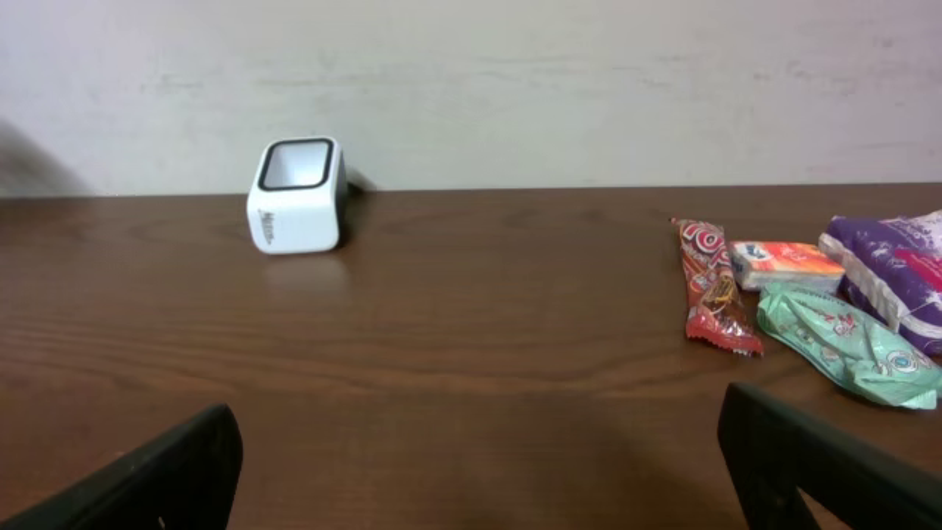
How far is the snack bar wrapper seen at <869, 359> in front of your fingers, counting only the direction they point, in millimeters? 169 millimeters.
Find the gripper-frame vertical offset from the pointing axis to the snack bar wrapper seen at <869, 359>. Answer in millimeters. Down by 103 millimeters.
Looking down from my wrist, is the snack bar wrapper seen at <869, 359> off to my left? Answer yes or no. No
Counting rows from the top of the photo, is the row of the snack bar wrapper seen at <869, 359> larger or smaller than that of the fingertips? Smaller.
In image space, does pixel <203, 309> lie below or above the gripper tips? Above.
